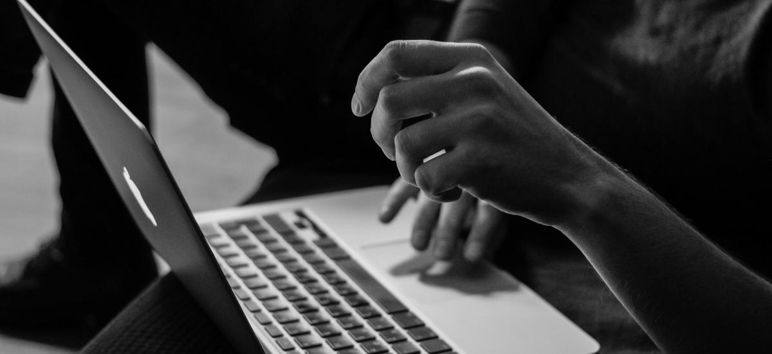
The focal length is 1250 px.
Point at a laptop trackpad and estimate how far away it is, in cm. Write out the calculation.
Position in the image: (435, 274)
Edge pixels: (365, 257), (516, 289)
Apparent size = sqrt((516 - 365)**2 + (289 - 257)**2) = 154 px
Real size ~ 12.5 cm
Depth = focal length * real size / apparent size = 1250 * 12.5 / 154 = 101.5 cm
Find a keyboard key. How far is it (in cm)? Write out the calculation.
Position in the image: (372, 287)
Edge pixels: (338, 260), (401, 311)
Apparent size = sqrt((401 - 338)**2 + (311 - 260)**2) = 81 px
Real size ~ 6.3 cm
Depth = focal length * real size / apparent size = 1250 * 6.3 / 81 = 97.2 cm
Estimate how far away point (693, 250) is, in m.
0.824
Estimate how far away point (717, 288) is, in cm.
82.0
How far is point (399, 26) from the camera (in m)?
1.255
